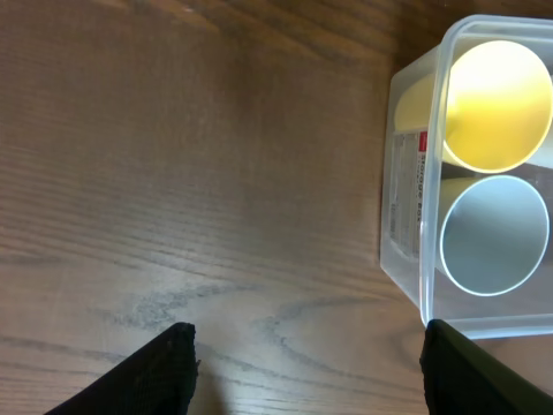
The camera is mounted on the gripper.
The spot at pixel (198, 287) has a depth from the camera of 0.295 m.
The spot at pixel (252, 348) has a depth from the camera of 0.309 m.
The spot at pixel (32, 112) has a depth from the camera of 0.263 m.
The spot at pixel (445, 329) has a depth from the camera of 0.083 m.
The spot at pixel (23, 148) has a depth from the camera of 0.265 m.
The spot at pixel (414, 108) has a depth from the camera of 0.241 m.
